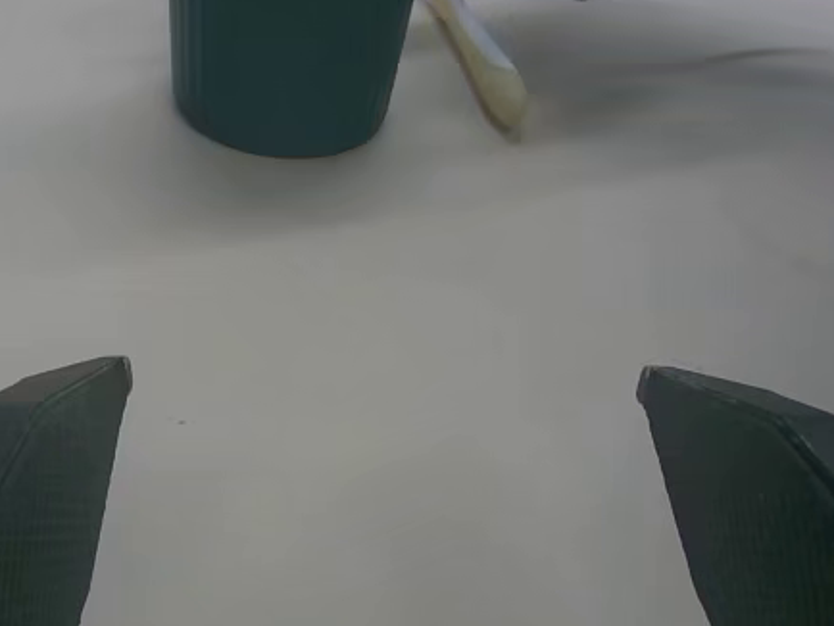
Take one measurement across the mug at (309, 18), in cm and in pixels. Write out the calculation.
Real span ≈ 6.6 cm
Edge pixels: (170, 18), (408, 18)
Span in pixels = 408 - 170 = 238 px
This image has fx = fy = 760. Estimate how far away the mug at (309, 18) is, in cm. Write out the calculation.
Depth = focal length × real span / span in pixels = 760 × 6.6 / 238 = 21.1 cm
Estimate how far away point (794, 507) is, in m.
0.069
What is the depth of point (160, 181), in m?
0.212
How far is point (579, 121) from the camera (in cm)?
26.1
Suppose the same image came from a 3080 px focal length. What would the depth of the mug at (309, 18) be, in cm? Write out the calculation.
Depth = focal length × real span / span in pixels = 3080 × 6.6 / 238 = 85.4 cm
